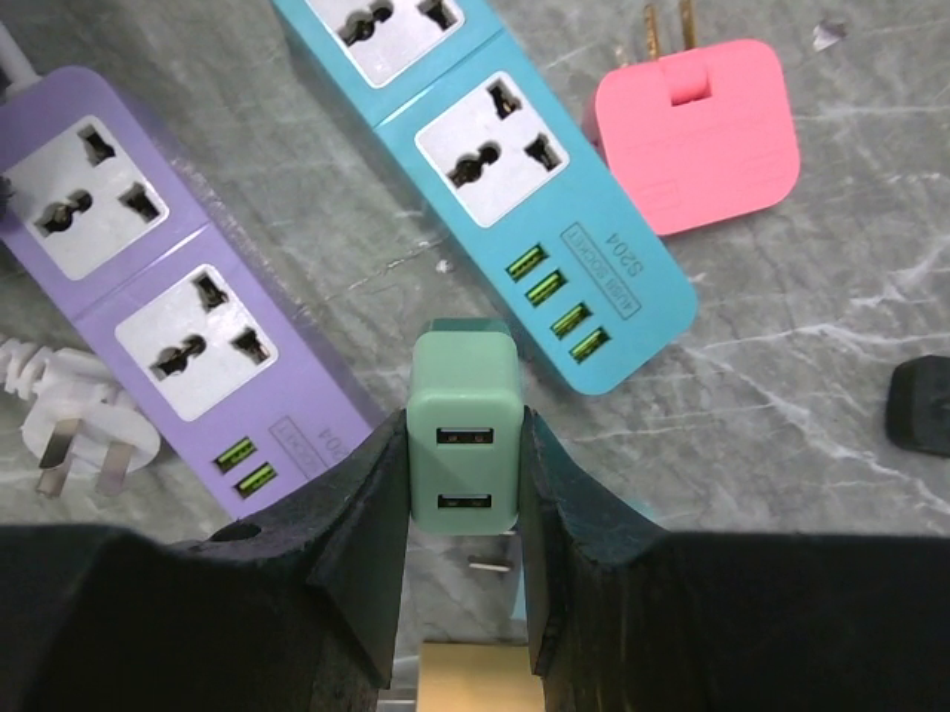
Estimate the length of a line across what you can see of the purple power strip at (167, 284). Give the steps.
Actual span ≈ 4.9 cm
Edges: (91, 345), (231, 234)
Span in the image = √((231 − 91)² + (345 − 234)²) = 179 px
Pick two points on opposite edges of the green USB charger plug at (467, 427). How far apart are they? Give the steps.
Actual span ≈ 2.5 cm
Edges: (407, 427), (520, 427)
Span in the image = 520 − 407 = 113 px
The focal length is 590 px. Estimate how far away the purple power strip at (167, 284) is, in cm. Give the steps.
Depth = focal length × actual span / span in the image = 590 × 4.9 / 179 = 16.2 cm
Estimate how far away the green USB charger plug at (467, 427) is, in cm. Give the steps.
Depth = focal length × actual span / span in the image = 590 × 2.5 / 113 = 13.1 cm
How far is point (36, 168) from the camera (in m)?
0.157
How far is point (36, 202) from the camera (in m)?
0.158
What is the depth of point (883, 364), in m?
0.220
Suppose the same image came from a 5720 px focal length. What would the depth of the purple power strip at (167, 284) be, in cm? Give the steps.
Depth = focal length × actual span / span in the image = 5720 × 4.9 / 179 = 156.6 cm
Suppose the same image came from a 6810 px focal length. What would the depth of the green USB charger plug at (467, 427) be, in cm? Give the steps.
Depth = focal length × actual span / span in the image = 6810 × 2.5 / 113 = 150.7 cm
